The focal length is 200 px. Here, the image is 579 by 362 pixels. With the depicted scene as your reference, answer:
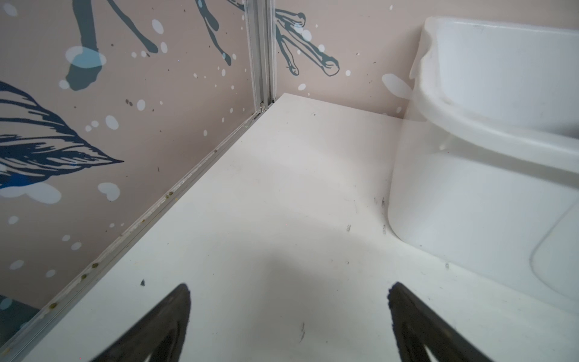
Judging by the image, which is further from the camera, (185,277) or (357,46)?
(357,46)

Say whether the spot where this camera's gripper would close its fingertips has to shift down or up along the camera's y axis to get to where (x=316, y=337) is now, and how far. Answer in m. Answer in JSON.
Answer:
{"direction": "down", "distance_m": 0.068}

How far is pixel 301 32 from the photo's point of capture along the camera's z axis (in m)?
0.388

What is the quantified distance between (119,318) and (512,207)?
0.293 metres

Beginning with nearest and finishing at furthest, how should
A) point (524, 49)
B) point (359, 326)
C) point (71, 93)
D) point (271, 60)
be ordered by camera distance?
1. point (359, 326)
2. point (71, 93)
3. point (524, 49)
4. point (271, 60)

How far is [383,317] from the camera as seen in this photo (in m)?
0.170

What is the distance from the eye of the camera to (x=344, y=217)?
0.782ft

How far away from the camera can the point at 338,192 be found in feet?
0.865

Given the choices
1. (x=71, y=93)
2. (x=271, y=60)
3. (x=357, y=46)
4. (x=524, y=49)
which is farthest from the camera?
(x=271, y=60)

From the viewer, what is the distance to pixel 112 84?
218 mm

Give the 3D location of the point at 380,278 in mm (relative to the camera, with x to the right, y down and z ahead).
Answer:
(87, 90, 192)

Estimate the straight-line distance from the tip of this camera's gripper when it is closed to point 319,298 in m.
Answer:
0.102

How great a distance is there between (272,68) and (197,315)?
42.9 cm

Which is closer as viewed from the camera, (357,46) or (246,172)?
(246,172)

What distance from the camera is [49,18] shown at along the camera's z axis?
0.546 ft

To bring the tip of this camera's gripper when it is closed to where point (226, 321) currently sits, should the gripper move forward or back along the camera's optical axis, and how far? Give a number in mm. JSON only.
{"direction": "forward", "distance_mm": 73}

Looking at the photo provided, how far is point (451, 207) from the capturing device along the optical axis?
14.5 cm

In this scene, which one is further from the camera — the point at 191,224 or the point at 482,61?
the point at 482,61

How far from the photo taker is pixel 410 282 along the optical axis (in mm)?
190

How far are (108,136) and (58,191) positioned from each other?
0.220 ft

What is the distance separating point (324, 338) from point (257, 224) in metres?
0.116

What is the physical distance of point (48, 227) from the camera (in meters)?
0.201

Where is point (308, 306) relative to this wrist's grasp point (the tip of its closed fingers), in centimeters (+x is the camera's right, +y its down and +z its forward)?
(1.9, 5.4, 8.2)

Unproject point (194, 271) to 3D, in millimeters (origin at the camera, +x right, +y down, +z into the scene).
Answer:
(-90, 85, 195)

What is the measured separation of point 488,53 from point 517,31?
0.031 meters

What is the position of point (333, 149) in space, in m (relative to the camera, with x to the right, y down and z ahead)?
(0.071, -0.040, 0.322)

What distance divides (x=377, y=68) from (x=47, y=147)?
0.454 meters
